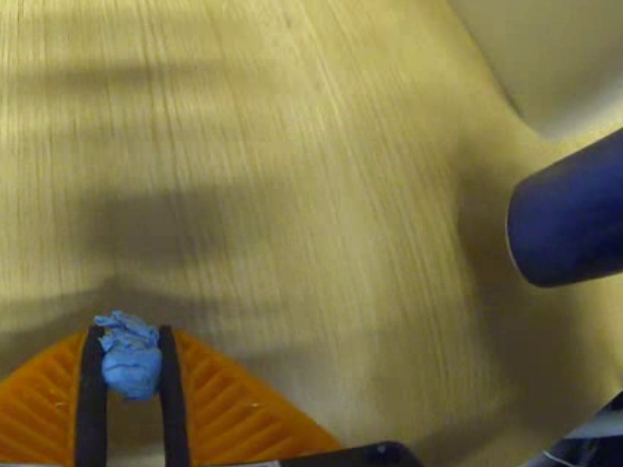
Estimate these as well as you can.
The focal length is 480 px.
(1) Estimate the distance from the camera to the point at (329, 33). Answer in m.
Solution: 0.237 m
(2) How far back from the lens is the point at (386, 430) in m?
Solution: 0.199 m
(3) Which is closest to the camera between the point at (427, 171) and the point at (114, 204)?
Solution: the point at (114, 204)
(4) farther from camera: the point at (342, 67) than the point at (162, 257)?
Solution: yep
(5) What's the distance from my viewpoint to the point at (377, 173) in m?
Solution: 0.223 m
(6) Could you work out the distance between the point at (377, 173) and the point at (427, 171) in m?
Solution: 0.031 m
